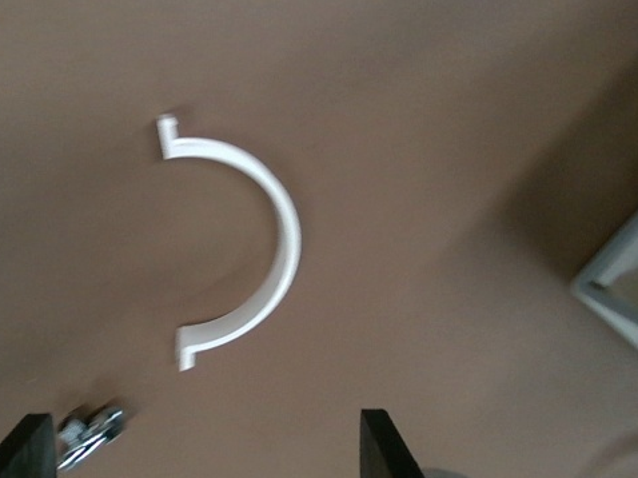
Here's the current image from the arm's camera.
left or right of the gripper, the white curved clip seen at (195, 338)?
left

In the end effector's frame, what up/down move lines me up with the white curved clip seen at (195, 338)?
44 mm down

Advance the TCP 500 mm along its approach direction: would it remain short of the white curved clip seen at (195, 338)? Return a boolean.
false

